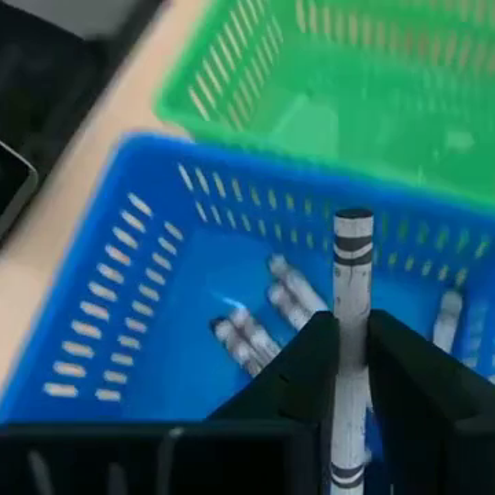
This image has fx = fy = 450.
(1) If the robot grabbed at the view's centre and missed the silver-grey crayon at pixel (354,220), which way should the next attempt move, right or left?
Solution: right
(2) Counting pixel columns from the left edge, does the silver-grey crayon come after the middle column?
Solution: yes
